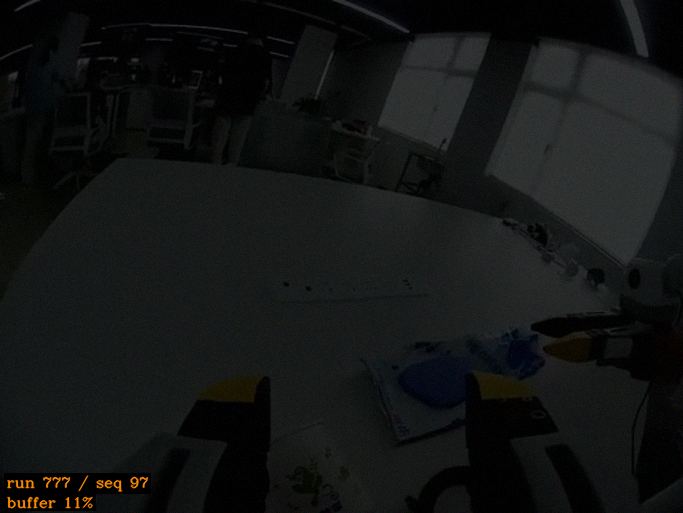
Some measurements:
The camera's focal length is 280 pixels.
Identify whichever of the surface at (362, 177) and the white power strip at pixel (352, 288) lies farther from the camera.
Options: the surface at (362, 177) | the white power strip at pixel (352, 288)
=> the surface at (362, 177)
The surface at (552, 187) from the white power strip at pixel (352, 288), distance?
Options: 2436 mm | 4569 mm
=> 2436 mm
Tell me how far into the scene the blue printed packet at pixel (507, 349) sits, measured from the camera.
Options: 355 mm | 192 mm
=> 355 mm
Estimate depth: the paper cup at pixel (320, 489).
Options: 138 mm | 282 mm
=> 138 mm
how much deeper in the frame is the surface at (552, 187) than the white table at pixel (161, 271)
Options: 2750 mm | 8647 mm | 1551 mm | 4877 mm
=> 1551 mm
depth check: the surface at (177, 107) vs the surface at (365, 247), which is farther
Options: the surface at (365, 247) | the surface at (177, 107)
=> the surface at (177, 107)
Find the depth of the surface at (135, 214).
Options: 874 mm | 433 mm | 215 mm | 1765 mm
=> 433 mm
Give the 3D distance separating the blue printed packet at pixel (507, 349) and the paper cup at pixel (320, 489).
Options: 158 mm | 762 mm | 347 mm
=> 347 mm
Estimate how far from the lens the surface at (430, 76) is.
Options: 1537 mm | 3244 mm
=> 3244 mm
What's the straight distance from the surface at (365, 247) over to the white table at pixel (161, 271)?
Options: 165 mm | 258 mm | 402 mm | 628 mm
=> 402 mm
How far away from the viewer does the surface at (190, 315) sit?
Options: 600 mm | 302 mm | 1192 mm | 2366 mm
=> 302 mm
